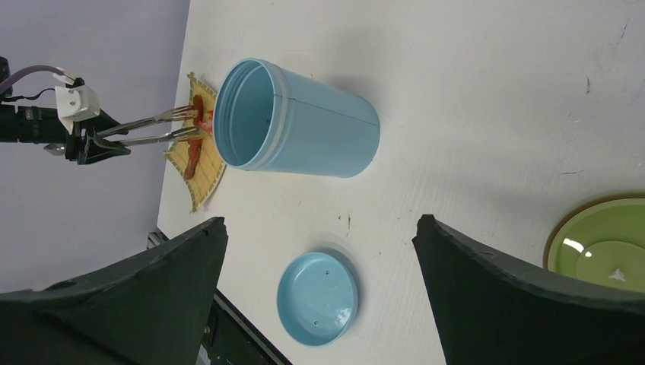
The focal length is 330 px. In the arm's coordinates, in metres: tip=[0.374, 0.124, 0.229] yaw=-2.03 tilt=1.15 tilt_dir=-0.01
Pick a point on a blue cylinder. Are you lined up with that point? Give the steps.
Blue cylinder: pixel (294, 125)
Where the gripper would land if lowered straight down: (480, 218)
Gap right in the image ≈ -0.109 m
Gap up in the image ≈ 0.081 m
Image right, in the arm's axes = (cos(yaw), sin(yaw)) = (cos(-2.03), sin(-2.03)) = (-0.443, -0.896)
Image up, in the arm's axes = (-sin(yaw), cos(yaw)) = (0.896, -0.443)
Move = gap right · image right + gap up · image up = -0.109 · (-0.443, -0.896) + 0.081 · (0.896, -0.443) = (0.121, 0.062) m
New position = tip + move = (0.374, 0.124) + (0.121, 0.062) = (0.495, 0.186) m
Distance to move = √(0.121² + 0.062²) = 0.136 m
Lined up (within 0.02 m)? 0.136 ≥ 0.02, so no
